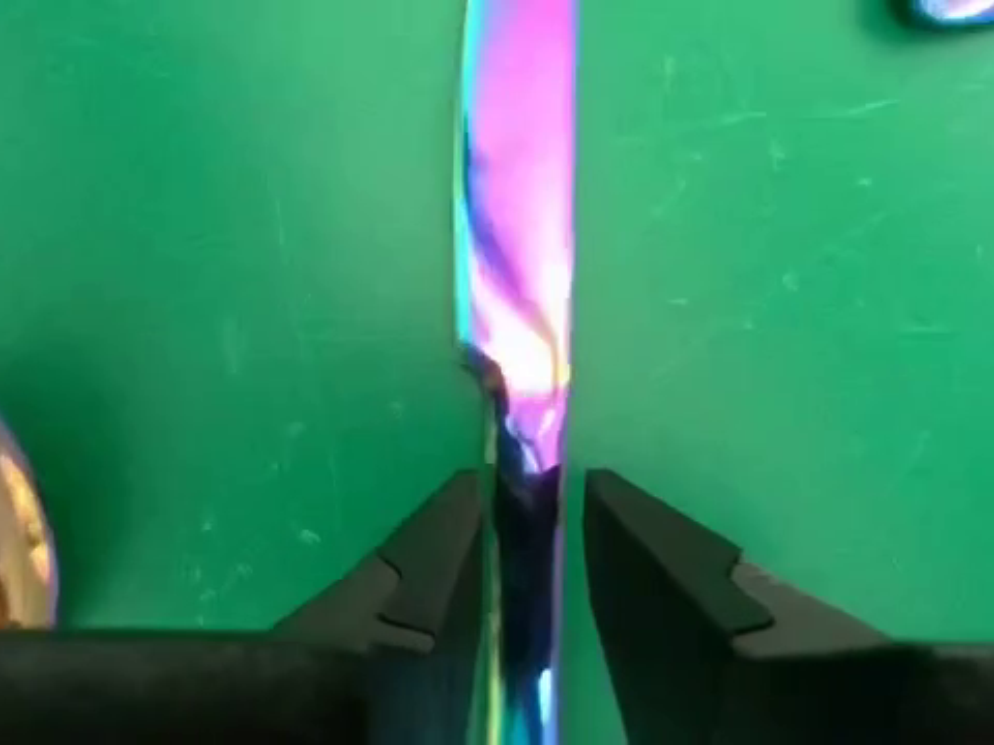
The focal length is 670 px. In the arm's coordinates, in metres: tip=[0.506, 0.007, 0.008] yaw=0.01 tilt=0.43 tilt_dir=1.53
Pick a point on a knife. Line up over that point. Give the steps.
Knife: pixel (518, 247)
Spot straight below the gripper: (538, 488)
Gap right in the image ~ -0.004 m
Gap up in the image ~ 0.040 m
Image right, in the arm's axes = (cos(yaw), sin(yaw)) = (cos(0.01), sin(0.01)) = (1.000, 0.010)
Image up, in the arm's axes = (-sin(yaw), cos(yaw)) = (-0.010, 1.000)
Move = gap right * image right + gap up * image up = -0.004 * (1.000, 0.010) + 0.040 * (-0.010, 1.000) = (-0.004, 0.040) m
Target = tip + move = (0.506, 0.007) + (-0.004, 0.040) = (0.502, 0.047) m
Distance to move = sqrt((-0.004)**2 + 0.040**2) = 0.040 m
Lined up before the move (within 0.02 m)? 0.040 >= 0.02, so no
